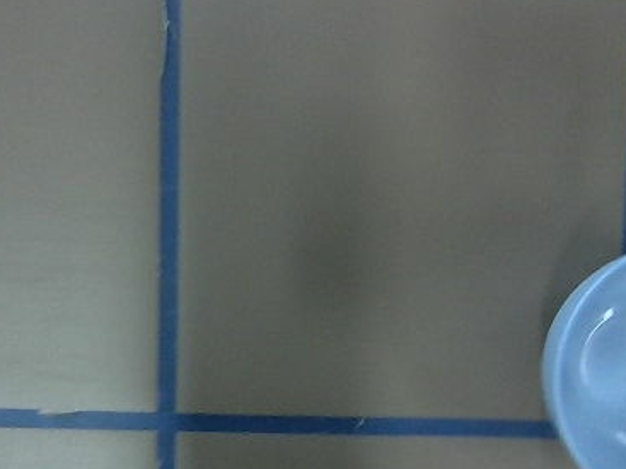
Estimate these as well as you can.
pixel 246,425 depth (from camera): 43 cm
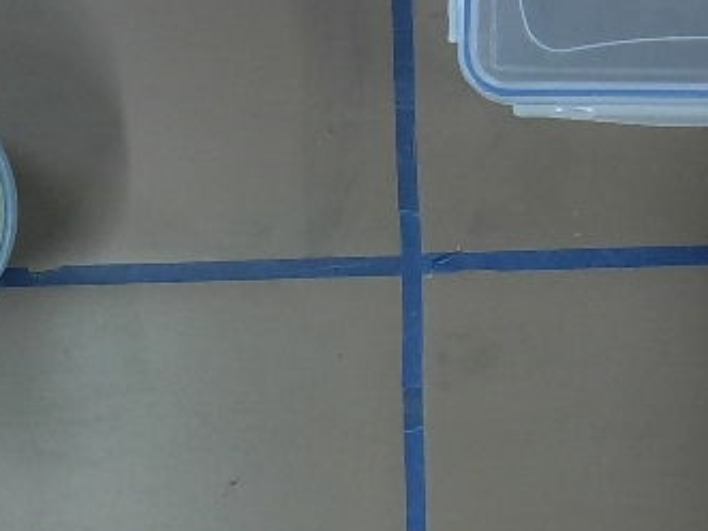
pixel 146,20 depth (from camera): 49 cm
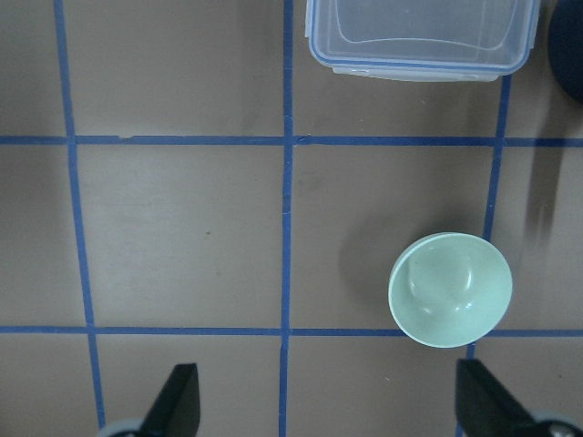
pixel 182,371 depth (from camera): 14 cm
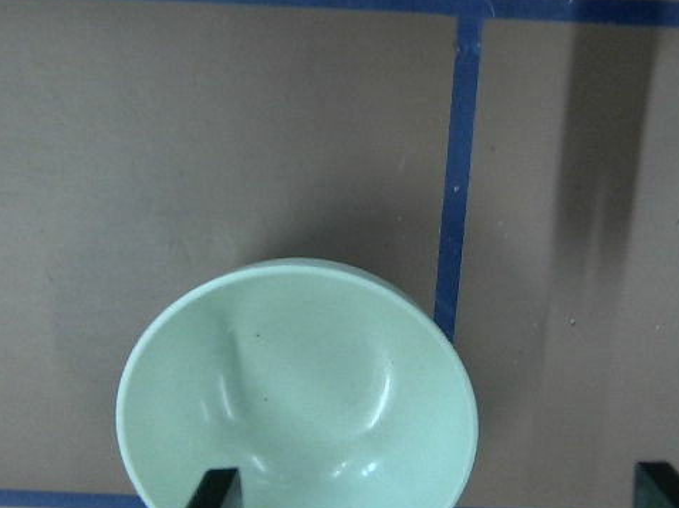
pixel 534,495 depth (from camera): 32 cm
